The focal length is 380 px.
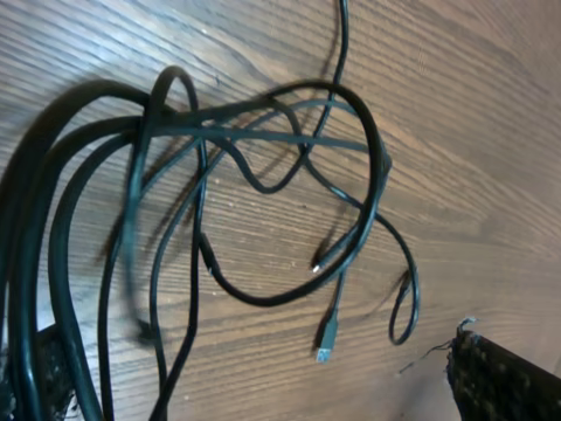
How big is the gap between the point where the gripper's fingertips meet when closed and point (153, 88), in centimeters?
15.5

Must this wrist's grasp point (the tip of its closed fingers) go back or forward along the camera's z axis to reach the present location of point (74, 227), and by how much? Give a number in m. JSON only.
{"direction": "forward", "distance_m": 0.106}

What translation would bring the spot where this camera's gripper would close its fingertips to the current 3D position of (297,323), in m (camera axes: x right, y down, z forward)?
(0.018, 0.062, 0.229)

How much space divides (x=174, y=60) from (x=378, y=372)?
37.6 cm

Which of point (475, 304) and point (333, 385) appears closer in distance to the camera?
point (333, 385)

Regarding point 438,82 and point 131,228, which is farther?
point 438,82

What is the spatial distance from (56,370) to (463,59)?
0.39 meters

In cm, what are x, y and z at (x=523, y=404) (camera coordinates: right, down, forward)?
(4.5, 3.6, 7.0)

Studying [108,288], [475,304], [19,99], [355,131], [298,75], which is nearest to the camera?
[19,99]

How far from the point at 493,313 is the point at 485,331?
0.093 feet

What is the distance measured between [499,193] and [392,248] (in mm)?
192

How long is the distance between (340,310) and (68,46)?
0.29m

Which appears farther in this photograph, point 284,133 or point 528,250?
point 528,250

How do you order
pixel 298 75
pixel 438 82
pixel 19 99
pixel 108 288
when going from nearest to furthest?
1. pixel 19 99
2. pixel 108 288
3. pixel 298 75
4. pixel 438 82

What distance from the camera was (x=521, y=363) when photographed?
0.07 m

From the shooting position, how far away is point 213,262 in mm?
256

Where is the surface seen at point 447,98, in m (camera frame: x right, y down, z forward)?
(0.155, -0.104, 0.357)

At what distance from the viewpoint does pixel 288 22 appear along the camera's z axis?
24.2 cm

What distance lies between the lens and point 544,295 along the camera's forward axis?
0.66 meters

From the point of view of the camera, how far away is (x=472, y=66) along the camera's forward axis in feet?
1.20

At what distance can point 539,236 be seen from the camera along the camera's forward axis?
574 mm

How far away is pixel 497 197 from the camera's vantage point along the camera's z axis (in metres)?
0.46

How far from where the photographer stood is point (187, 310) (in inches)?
10.15

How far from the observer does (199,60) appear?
0.710 feet

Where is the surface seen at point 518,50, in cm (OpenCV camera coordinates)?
(25.1, -16.9, 40.5)

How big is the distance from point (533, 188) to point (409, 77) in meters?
0.32

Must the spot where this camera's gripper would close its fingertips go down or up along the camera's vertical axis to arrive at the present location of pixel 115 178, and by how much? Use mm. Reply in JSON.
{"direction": "up", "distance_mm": 52}
